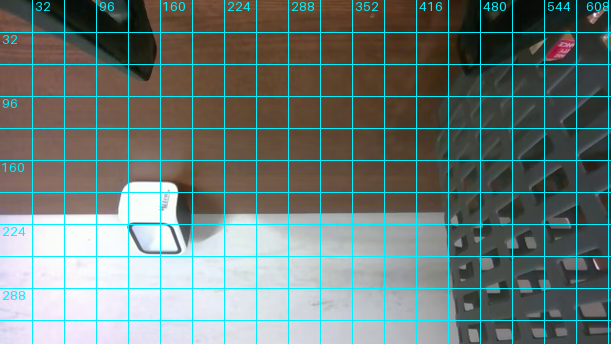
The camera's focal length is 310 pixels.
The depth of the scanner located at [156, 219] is 19.1 in.
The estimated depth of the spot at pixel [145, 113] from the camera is 14.4 in.
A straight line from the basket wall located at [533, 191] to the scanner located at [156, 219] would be 18.9 in long.
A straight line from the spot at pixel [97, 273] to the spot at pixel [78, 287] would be 1.4 in long.
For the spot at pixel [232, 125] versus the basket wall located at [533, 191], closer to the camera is the basket wall located at [533, 191].
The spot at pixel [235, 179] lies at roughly 20.0 in from the camera.
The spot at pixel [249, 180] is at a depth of 20.1 in.
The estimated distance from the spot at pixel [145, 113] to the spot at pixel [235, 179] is 7.1 in.
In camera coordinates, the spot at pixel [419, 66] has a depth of 12.2 in.
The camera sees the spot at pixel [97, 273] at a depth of 22.3 in.
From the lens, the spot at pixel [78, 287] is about 21.8 in away.
